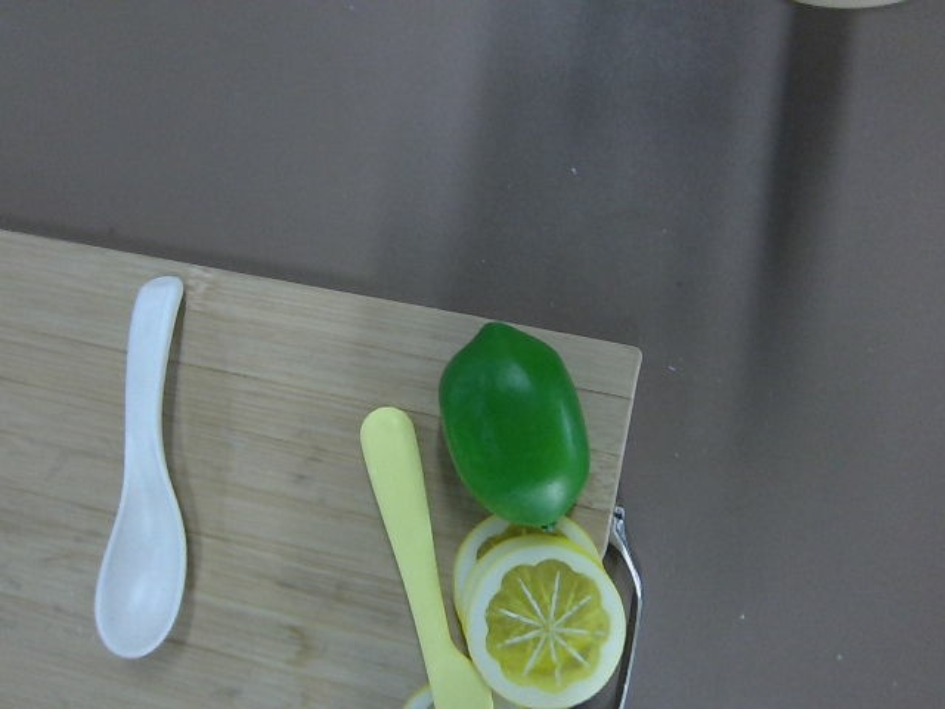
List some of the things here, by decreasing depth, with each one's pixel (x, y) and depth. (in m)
1. wooden cutting board: [296, 597], 0.277 m
2. metal wire handle: [617, 539], 0.274 m
3. white spoon: [142, 575], 0.271 m
4. yellow plastic utensil: [390, 451], 0.268 m
5. lemon slice: [493, 531], 0.262 m
6. lemon slice: [545, 624], 0.250 m

